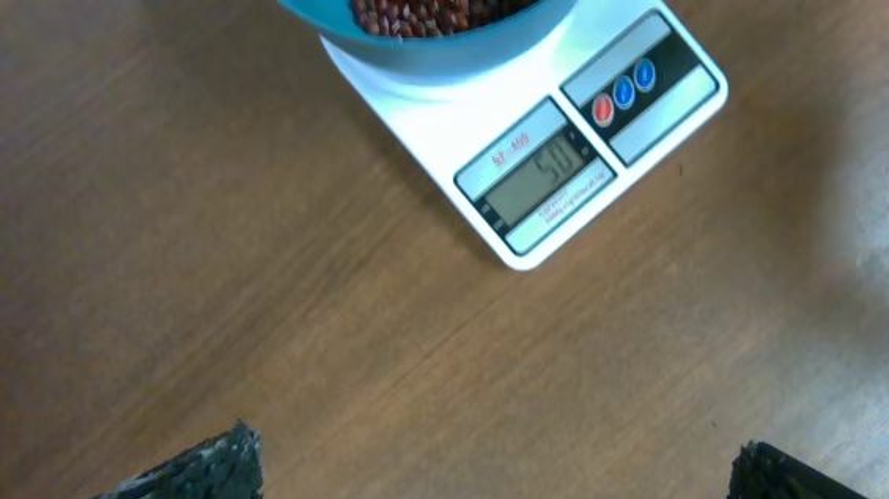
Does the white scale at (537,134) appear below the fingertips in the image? no
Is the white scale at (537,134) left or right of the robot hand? right
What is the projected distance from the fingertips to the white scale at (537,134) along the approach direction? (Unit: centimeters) 20.1
